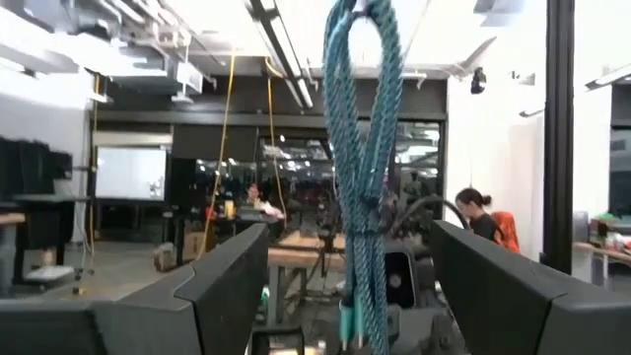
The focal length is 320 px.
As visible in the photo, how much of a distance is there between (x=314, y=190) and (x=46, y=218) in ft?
10.466

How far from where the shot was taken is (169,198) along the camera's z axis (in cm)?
431.4

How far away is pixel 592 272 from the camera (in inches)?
131.22

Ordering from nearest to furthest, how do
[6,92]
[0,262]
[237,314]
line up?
[237,314]
[0,262]
[6,92]

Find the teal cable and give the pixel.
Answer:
(364, 169)

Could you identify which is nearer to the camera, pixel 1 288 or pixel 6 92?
pixel 1 288

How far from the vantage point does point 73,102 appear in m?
4.444

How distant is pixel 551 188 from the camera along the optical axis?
58.0 centimetres

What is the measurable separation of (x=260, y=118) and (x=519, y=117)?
356.3 centimetres

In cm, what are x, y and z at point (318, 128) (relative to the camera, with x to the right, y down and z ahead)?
(0.3, -81.0, 498.7)

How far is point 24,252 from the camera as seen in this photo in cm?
311.0

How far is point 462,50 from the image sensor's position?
417.9 cm

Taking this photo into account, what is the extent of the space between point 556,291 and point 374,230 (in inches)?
2.01

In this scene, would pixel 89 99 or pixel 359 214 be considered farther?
pixel 89 99

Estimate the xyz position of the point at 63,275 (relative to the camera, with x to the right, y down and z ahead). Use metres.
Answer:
(-2.559, 0.952, 3.166)

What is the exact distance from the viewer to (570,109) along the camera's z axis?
0.574 metres

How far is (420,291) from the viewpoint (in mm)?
222

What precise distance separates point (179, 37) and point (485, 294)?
4.326 meters
